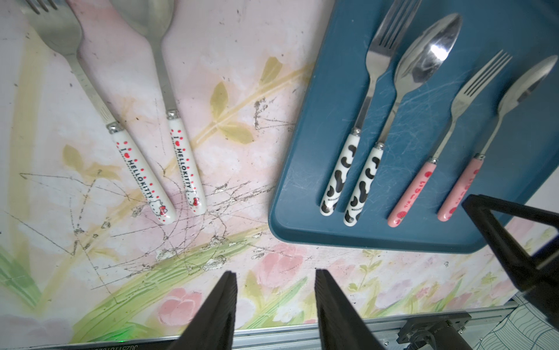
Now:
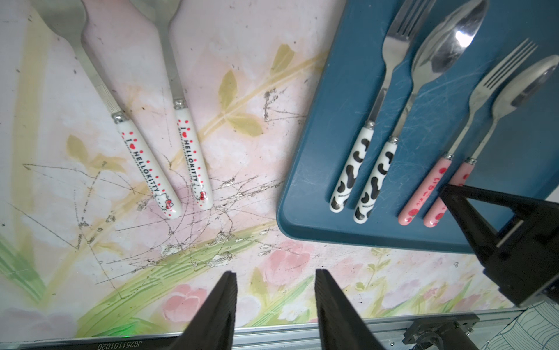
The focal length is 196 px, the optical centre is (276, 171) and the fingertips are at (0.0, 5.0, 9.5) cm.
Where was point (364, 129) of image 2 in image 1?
[351, 136]
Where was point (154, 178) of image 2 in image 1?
[148, 185]
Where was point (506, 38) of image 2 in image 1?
[483, 49]
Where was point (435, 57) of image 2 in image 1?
[416, 68]
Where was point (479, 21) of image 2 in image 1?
[455, 35]
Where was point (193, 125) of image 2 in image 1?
[185, 134]
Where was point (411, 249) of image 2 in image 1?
[402, 250]
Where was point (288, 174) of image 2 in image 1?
[278, 180]
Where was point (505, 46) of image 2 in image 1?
[482, 57]
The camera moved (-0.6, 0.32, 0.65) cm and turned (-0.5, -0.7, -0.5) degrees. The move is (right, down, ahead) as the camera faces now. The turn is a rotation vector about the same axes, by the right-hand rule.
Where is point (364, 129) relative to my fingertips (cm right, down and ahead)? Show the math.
In image 1: (351, 136)
Lens distortion: small
With the camera's turn undone = (351, 136) rotated by (0.5, 0.7, 0.5) degrees = (354, 135)
Shift in x = 354 - 364 = -10 px
Pixels from centre = 354 - 276 = 78 px
Depth = (focal length * move right - pixels from centre * move ahead) / shift = (196 * (-0.6) - 78 * 0.65) / (-10) = (-117.6 - 50.7) / (-10) = -168.3 / (-10) = 16.8 cm
Right of the camera: about 7.6 cm
Down from the camera: about -3.4 cm
From the fingertips = (right, down, depth) - fingertips = (7.6, -3.4, 16.8) - (0.0, 5.0, 9.5) = (7.6, -8.4, 7.3) cm
If I closed now, would that point be between the fingertips? no
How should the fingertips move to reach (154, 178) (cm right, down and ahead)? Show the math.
In image 1: (148, 185)
Lens distortion: small
With the camera's turn undone = (148, 185) rotated by (0.5, 0.7, 0.5) degrees = (151, 182)
Shift in y = 182 - 178 = 4 px, too small to triangulate
Depth: about 15.0 cm
Right of the camera = (x - centre x) * depth / focal length = (154 - 276) * 15.0 / 196 = -9.3 cm
Down from the camera = (y - centre y) * depth / focal length = (178 - 171) * 15.0 / 196 = 0.5 cm
From the fingertips = (right, down, depth) - fingertips = (-9.3, 0.5, 15.0) - (0.0, 5.0, 9.5) = (-9.3, -4.5, 5.5) cm
If I closed now, would that point be between the fingertips? no
